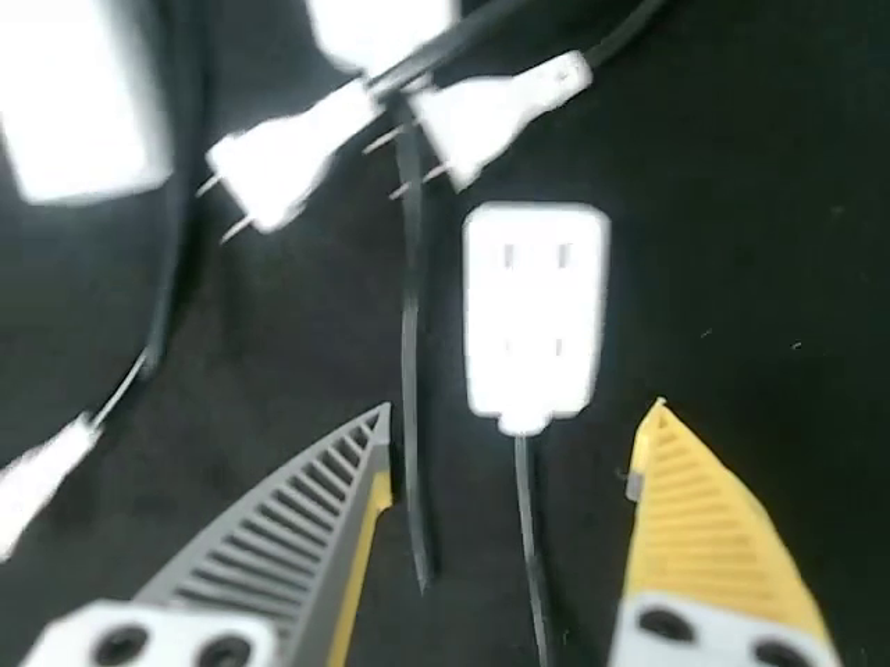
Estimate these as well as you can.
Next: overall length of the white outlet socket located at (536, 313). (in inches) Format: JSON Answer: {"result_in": 2.3}
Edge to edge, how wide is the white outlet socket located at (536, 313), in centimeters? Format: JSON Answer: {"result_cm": 3.5}
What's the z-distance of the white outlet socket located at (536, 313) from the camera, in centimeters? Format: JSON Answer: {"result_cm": 15.7}
